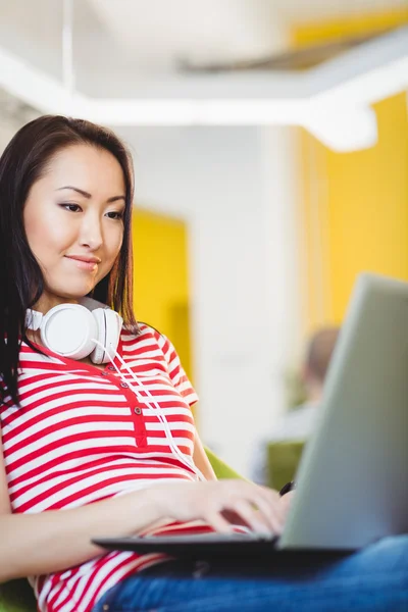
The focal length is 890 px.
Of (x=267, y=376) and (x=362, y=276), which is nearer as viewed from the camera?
(x=362, y=276)

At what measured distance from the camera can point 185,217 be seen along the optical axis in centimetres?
700

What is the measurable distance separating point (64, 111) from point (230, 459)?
4.76 m

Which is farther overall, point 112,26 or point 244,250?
point 244,250

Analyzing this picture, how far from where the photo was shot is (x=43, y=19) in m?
5.16

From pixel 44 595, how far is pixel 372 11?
6.61 meters

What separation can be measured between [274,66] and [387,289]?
17.1 ft

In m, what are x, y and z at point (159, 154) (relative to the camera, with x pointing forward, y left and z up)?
(6.90, 0.34, 1.18)

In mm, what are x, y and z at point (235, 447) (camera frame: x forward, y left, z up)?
(6680, -234, -1063)

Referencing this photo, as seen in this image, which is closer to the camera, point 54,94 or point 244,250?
point 54,94

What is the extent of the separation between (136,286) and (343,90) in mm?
5941

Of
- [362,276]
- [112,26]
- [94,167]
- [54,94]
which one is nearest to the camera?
[362,276]

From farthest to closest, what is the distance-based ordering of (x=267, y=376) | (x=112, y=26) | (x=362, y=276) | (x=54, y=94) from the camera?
(x=267, y=376) → (x=112, y=26) → (x=54, y=94) → (x=362, y=276)

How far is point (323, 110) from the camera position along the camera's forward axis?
256cm

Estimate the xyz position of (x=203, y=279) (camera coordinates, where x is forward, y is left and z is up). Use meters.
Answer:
(6.97, 0.00, 0.20)

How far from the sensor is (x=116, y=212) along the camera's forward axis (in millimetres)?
1612

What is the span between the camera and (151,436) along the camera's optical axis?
143 cm

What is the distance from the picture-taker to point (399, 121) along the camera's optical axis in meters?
6.89

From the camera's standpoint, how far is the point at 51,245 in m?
1.51

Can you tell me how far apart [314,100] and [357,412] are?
5.63ft

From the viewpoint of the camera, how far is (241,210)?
689 cm

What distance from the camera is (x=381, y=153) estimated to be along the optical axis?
6977mm

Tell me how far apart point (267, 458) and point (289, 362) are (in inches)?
156
